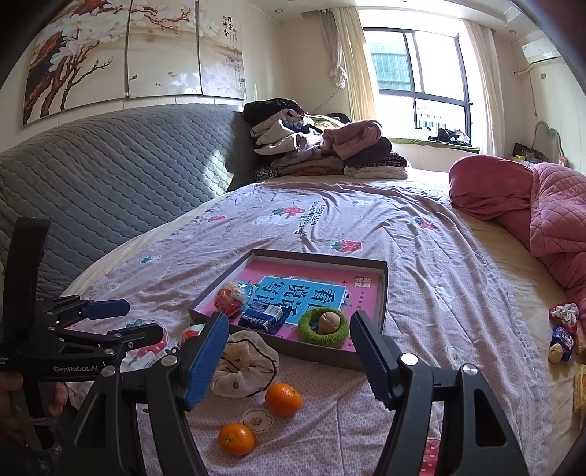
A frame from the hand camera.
Depth reading at the surface at column 403, row 109 (centimeters)? -> about 250.0 cm
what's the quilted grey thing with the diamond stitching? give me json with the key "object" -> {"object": "padded headboard"}
Camera distance of the surface at column 161, row 241 (centimeters)? -> about 66.9 cm
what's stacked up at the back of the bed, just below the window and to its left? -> it's a pile of folded blankets and other bedding.
what's the real distance the oranges at column 236, row 438 to the surface at column 216, row 417
Give it in centimeters. -> about 5.2 cm
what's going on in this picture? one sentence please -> a robot gripper's black fingers reach over a bed with a floral cover, where a pink-lined tray of small items sits near some loose orange fruit, with folded bedding piled up by a window.
